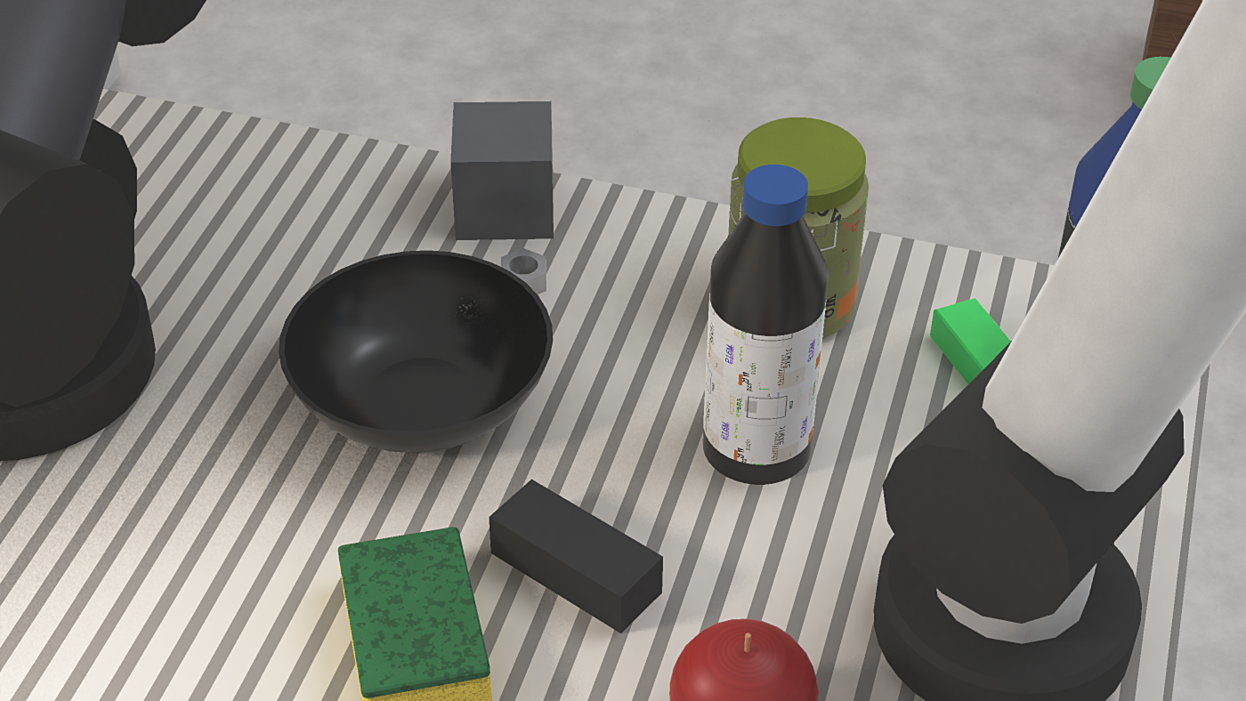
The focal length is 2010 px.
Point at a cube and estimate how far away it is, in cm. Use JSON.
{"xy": [502, 170], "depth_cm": 114.5}
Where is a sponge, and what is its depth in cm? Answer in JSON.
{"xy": [414, 619], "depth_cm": 93.4}
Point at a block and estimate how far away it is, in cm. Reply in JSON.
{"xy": [576, 555], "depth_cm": 96.6}
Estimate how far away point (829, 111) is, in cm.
258.9
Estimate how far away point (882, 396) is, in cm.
108.6
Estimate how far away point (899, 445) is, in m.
1.059
